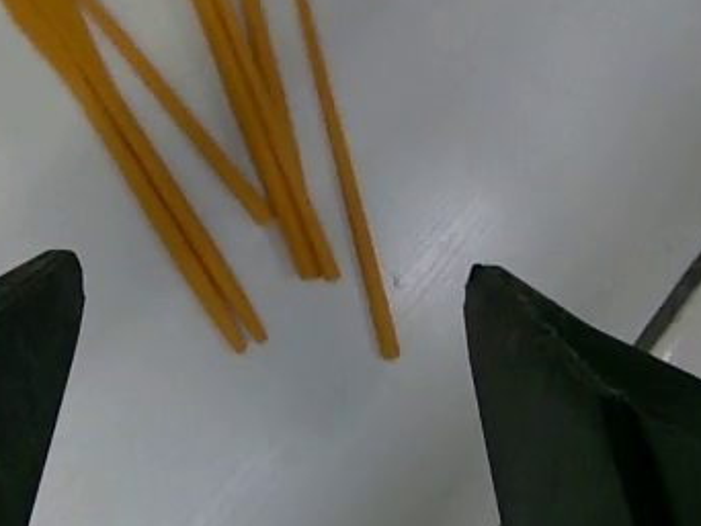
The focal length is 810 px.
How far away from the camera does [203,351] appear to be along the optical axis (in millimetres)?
312

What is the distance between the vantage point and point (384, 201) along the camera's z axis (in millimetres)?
338

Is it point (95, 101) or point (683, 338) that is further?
point (683, 338)

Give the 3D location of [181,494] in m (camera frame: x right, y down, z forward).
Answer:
(-0.065, 0.087, 0.312)

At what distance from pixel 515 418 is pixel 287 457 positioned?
0.22 metres

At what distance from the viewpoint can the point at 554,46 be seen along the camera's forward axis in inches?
14.40

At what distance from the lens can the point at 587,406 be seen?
8.7cm

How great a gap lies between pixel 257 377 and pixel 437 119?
0.13 m

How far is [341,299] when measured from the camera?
332mm

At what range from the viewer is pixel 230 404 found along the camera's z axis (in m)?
0.32

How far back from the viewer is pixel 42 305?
129 millimetres

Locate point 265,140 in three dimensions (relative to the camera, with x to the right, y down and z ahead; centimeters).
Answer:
(-3.3, -4.8, 31.2)

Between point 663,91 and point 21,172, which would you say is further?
point 663,91

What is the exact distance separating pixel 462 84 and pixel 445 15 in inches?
1.23

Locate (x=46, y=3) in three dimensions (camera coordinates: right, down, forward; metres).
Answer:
(-0.113, -0.096, 0.285)

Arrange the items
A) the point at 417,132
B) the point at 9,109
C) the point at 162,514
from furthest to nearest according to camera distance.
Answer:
the point at 417,132
the point at 162,514
the point at 9,109

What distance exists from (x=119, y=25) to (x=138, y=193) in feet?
0.21

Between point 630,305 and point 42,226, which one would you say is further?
point 630,305

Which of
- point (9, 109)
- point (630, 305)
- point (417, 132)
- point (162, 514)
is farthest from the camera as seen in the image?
point (630, 305)

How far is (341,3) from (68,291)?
221 millimetres

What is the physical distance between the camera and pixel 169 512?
0.31 meters

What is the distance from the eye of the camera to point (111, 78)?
0.965ft
